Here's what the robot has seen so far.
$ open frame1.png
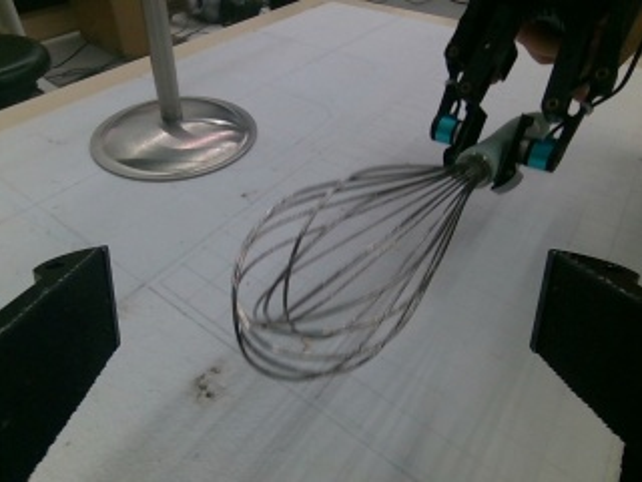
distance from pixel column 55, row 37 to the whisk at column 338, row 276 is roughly 271.8 cm
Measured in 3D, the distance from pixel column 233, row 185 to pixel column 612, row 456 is 27.6 cm.
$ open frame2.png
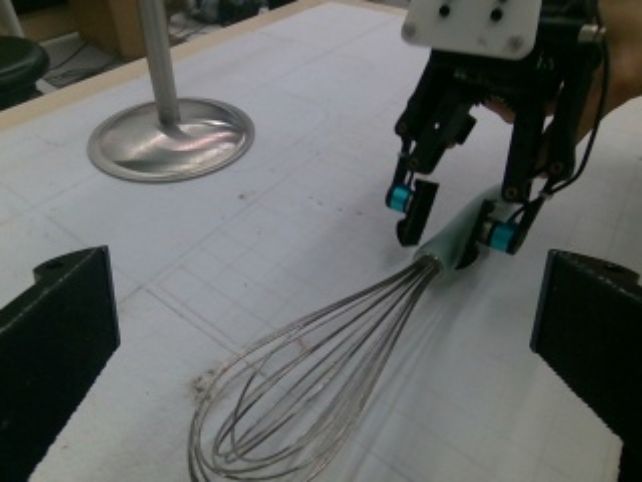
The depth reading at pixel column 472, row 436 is 20.8 cm.
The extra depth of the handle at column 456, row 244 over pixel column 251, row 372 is 4.5 cm.
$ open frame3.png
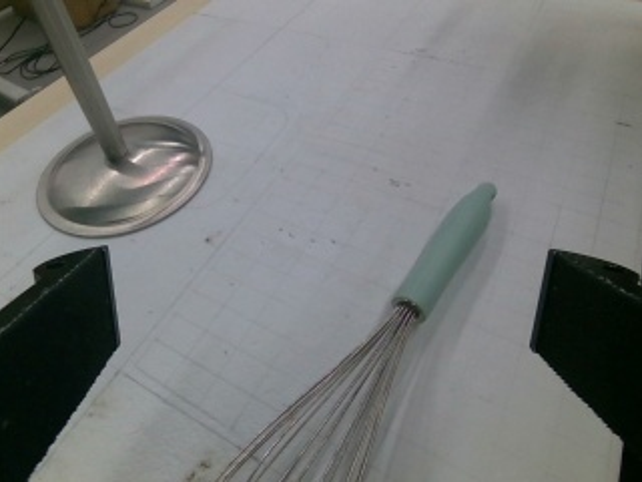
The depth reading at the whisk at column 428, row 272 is 26.1 cm.
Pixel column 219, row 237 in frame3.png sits 30.9 cm from the camera.
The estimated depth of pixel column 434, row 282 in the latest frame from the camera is 25.8 cm.
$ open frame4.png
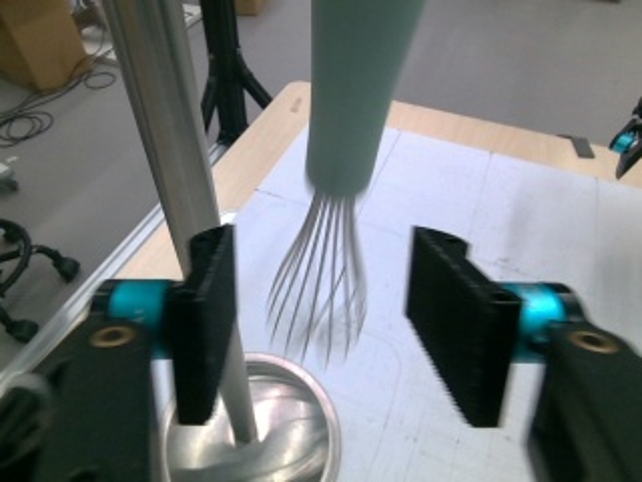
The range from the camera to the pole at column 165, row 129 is 12.3 cm.
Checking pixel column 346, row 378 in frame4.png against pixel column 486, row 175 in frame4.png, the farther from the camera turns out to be pixel column 486, row 175 in frame4.png.
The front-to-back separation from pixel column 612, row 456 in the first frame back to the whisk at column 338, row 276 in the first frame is 6.8 cm.
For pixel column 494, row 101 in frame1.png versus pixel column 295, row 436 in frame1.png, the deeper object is pixel column 494, row 101 in frame1.png.
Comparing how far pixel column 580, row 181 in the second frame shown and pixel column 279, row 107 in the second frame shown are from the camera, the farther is pixel column 279, row 107 in the second frame shown.
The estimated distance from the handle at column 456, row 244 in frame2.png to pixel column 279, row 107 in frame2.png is 25.1 cm.
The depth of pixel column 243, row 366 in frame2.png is 22.5 cm.
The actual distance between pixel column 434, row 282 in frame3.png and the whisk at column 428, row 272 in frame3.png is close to 0.7 cm.
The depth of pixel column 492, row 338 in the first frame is 25.1 cm.
